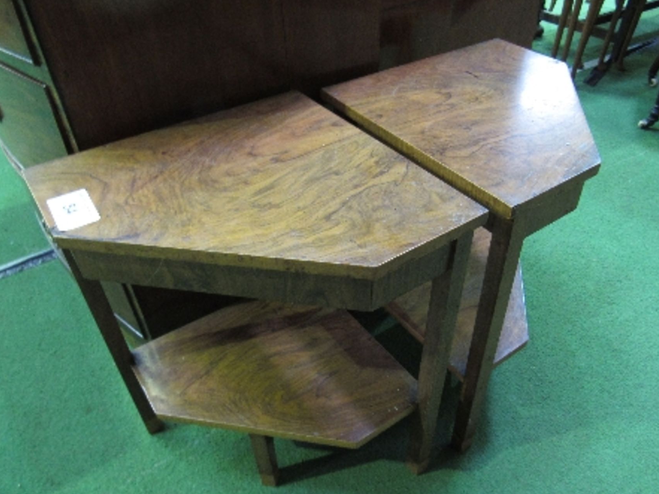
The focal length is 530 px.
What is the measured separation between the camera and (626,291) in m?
1.55

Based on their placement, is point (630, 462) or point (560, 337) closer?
point (630, 462)

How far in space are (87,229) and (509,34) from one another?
136 centimetres

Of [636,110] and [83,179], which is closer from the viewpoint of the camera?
[83,179]

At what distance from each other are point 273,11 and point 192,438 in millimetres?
956

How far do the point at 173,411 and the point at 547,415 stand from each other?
851 mm

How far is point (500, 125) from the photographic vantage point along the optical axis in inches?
39.0

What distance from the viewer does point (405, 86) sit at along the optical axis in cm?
114

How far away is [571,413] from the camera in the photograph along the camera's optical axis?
1.25 meters

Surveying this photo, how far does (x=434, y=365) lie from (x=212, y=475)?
569 mm

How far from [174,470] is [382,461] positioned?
461 millimetres

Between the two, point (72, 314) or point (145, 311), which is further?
point (72, 314)

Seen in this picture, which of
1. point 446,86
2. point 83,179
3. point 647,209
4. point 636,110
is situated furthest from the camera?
point 636,110

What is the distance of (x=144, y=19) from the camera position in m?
0.98

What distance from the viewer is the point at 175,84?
1067 millimetres

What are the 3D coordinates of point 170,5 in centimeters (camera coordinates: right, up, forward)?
(-29, 44, 99)

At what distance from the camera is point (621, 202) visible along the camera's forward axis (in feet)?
6.19

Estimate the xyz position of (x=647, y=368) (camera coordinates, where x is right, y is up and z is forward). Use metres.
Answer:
(0.82, -0.31, 1.34)

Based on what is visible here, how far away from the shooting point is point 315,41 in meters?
1.20

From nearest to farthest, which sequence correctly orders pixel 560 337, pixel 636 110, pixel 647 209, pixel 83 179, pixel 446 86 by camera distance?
1. pixel 83 179
2. pixel 446 86
3. pixel 560 337
4. pixel 647 209
5. pixel 636 110

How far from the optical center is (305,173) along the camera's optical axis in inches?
34.9

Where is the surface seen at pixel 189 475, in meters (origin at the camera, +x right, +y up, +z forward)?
(-0.30, -0.50, 1.16)

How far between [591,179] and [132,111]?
5.59ft
